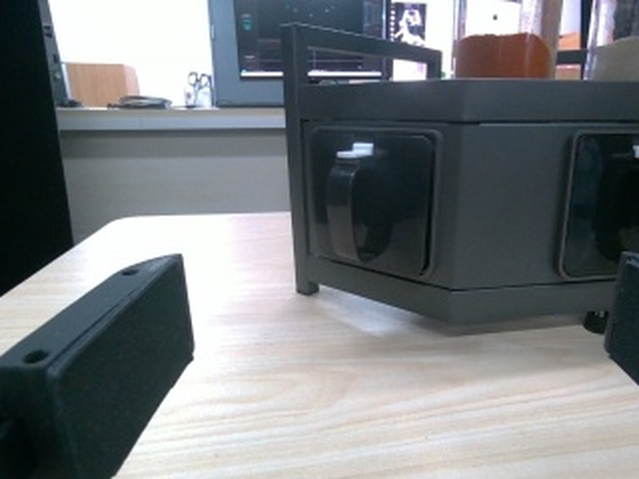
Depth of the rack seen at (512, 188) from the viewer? The camera is 7.9 inches from the rack seen at (512, 188).
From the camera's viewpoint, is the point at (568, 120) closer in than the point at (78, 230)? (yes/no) Yes
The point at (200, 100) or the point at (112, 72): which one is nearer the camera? The closer one is the point at (200, 100).
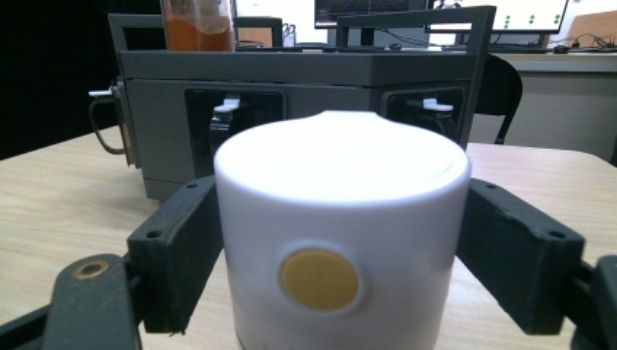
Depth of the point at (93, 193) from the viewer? The camera is 12.8 inches from the point at (93, 193).
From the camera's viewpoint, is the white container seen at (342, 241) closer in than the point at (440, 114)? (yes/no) Yes
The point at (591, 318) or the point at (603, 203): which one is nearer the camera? The closer one is the point at (591, 318).
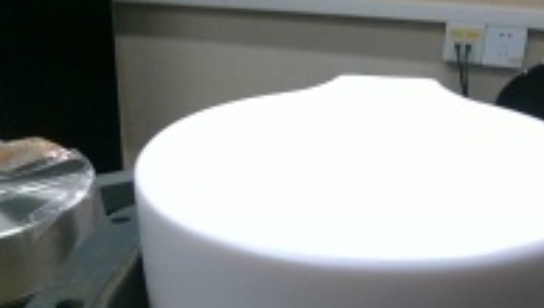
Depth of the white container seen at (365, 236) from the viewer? The camera is 2.4 inches from the white container seen at (365, 236).
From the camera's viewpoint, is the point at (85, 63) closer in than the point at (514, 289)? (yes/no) No
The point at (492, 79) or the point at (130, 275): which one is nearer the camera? The closer one is the point at (130, 275).
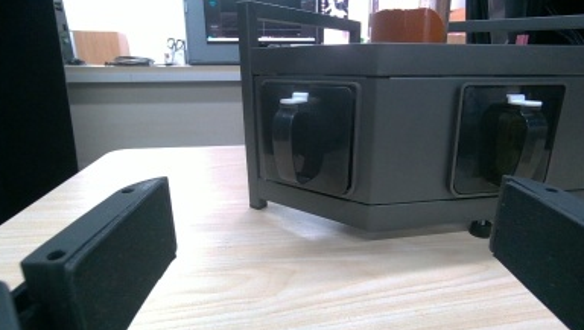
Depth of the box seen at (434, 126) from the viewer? The camera is 8.2 inches from the box seen at (434, 126).
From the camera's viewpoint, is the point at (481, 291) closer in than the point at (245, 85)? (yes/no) Yes
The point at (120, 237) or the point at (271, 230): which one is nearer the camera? The closer one is the point at (120, 237).
